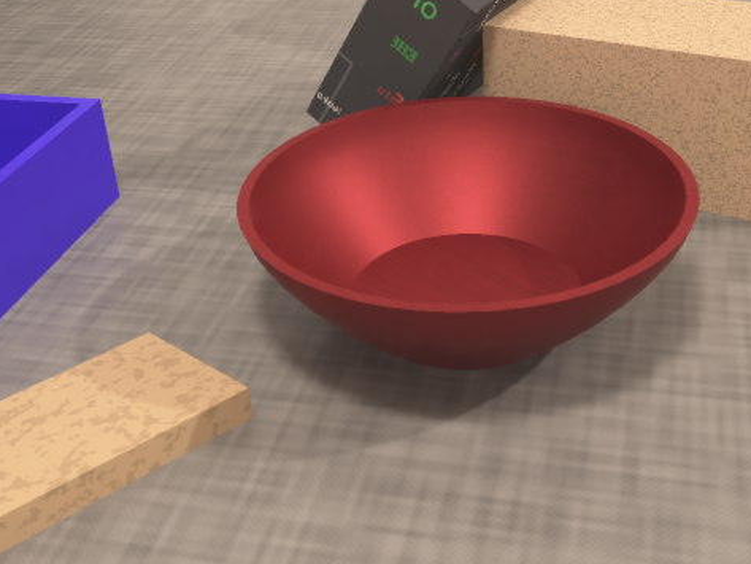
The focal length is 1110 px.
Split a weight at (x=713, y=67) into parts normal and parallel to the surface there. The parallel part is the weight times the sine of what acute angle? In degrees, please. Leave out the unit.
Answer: 90
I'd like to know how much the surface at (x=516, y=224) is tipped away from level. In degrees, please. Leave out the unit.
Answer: 44
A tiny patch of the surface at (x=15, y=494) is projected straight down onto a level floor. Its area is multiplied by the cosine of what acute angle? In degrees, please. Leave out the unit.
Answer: 10
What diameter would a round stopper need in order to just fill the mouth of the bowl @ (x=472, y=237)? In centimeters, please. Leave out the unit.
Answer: 12.0
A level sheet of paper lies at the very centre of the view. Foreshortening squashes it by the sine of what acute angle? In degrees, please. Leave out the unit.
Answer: 32
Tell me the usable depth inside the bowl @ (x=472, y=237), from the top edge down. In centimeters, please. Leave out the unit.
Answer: 3.5
